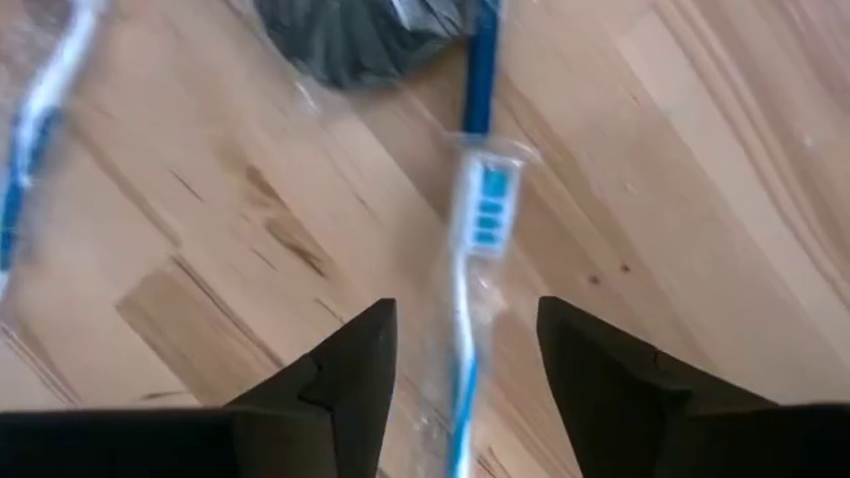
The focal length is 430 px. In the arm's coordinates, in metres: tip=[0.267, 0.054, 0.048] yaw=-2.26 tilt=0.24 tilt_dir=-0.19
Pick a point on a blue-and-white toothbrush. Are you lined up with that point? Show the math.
Blue-and-white toothbrush: at (40, 106)
Spot straight below the gripper: (478, 265)
Error right in the picture ≈ -0.170 m
Error up in the picture ≈ 0.060 m
Picture right, in the arm's axes = (cos(yaw), sin(yaw)) = (cos(-2.26), sin(-2.26)) = (-0.636, -0.772)
Picture up, in the arm's axes = (-sin(yaw), cos(yaw)) = (0.772, -0.636)
Move = error right × picture right + error up × picture up = -0.170 × (-0.636, -0.772) + 0.060 × (0.772, -0.636) = (0.154, 0.093) m
Goal = tip + move = (0.267, 0.054) + (0.154, 0.093) = (0.421, 0.147) m
Length of the move = √(0.154² + 0.093²) = 0.180 m
Lined up (within 0.02 m)? 0.180 ≥ 0.02, so no
